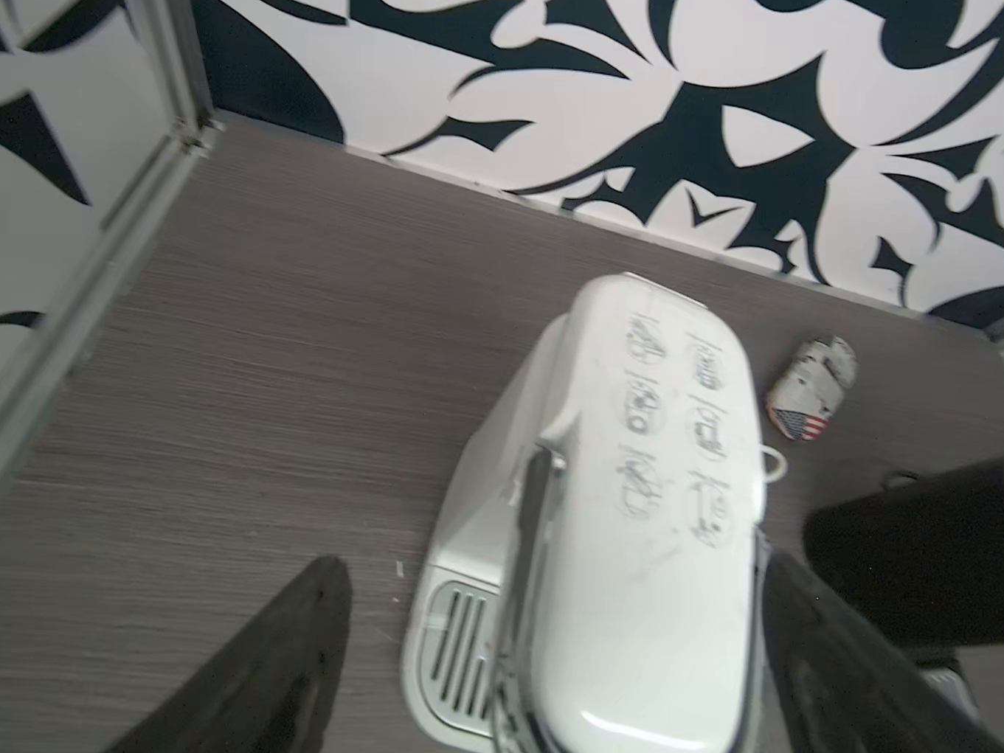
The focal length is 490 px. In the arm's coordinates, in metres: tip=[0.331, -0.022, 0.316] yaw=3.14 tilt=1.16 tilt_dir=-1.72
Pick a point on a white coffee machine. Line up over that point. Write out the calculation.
White coffee machine: pixel (635, 531)
Spot straight below the gripper: (396, 682)
Gap right in the image: about 0.055 m
Gap up in the image: about 0.030 m
Image right, in the arm's axes = (cos(yaw), sin(yaw)) = (cos(3.14), sin(3.14)) = (-1.000, 0.002)
Image up, in the arm's axes = (-sin(yaw), cos(yaw)) = (-0.002, -1.000)
Move = gap right * image right + gap up * image up = 0.055 * (-1.000, 0.002) + 0.030 * (-0.002, -1.000) = (-0.055, -0.030) m
New position = tip + move = (0.331, -0.022) + (-0.055, -0.030) = (0.276, -0.052) m
Length of the move = sqrt((-0.055)^2 + (-0.030)^2) = 0.063 m
Lined up before the move (within 0.02 m)? 0.063 >= 0.02, so no
